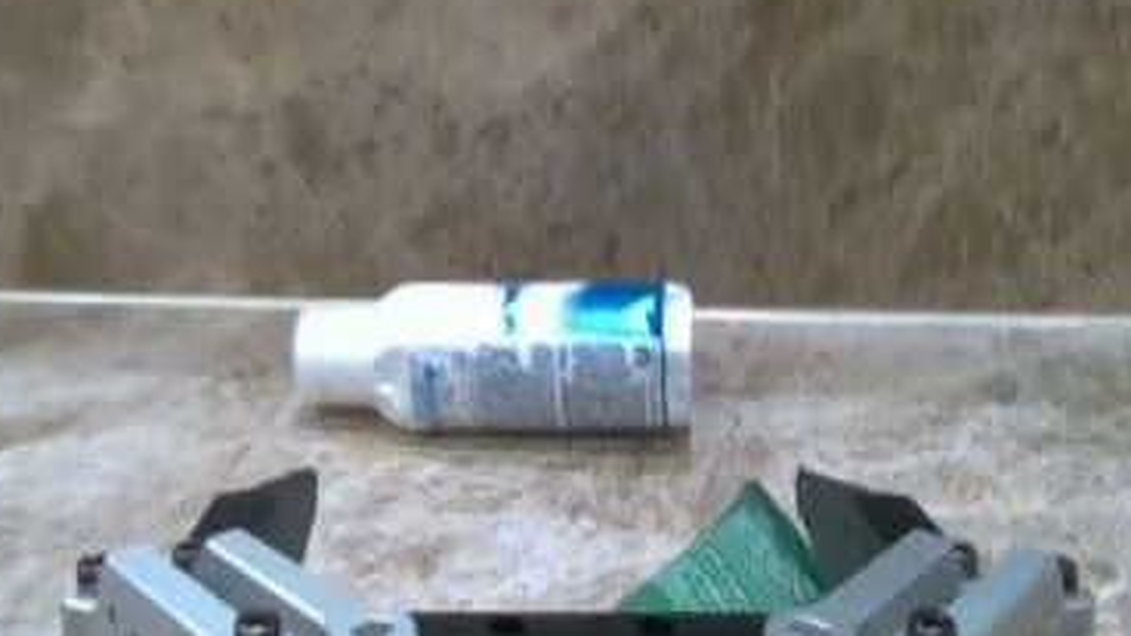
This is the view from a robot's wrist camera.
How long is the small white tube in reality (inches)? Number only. 5.5
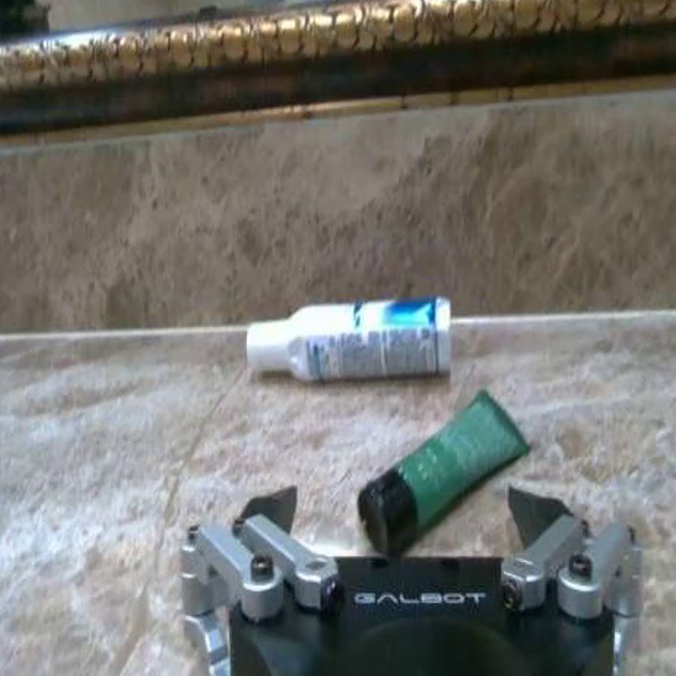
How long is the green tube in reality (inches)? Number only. 3.8
